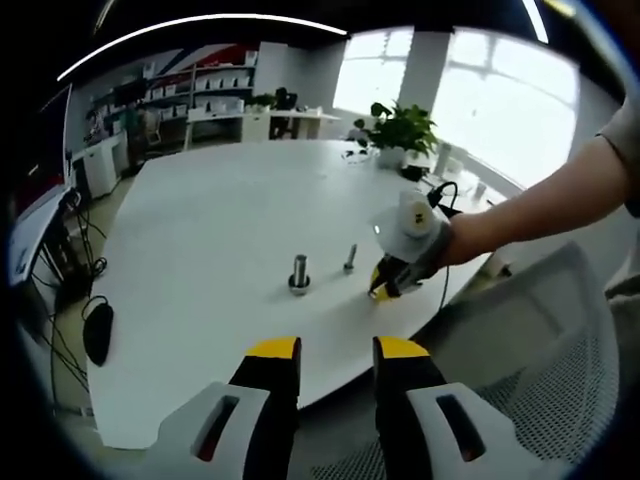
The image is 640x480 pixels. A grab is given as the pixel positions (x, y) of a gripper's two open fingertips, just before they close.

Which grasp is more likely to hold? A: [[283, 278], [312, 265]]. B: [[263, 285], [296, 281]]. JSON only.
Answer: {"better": "A", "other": "finger_hits_object"}

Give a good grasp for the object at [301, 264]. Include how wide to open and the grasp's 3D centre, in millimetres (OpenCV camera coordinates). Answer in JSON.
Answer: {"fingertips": [[283, 276], [315, 271]], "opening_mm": 50, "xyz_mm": [-51, 46, 318]}

